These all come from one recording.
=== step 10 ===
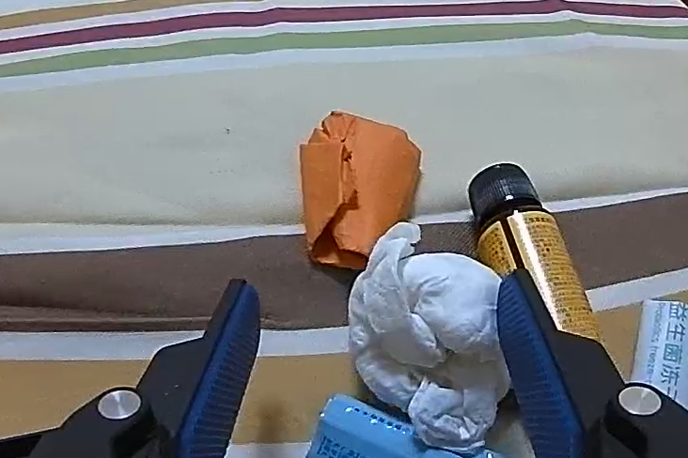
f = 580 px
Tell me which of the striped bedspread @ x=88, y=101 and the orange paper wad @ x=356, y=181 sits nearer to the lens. The orange paper wad.
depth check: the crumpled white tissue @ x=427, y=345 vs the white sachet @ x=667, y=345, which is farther That would be the white sachet.
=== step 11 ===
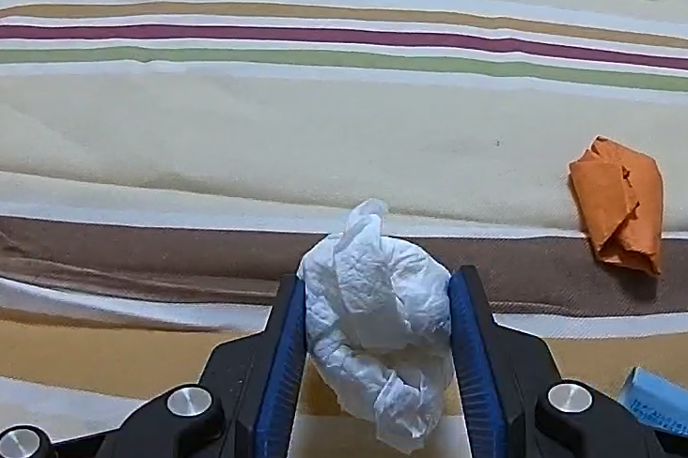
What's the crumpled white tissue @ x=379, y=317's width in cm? About 4.2 cm across.
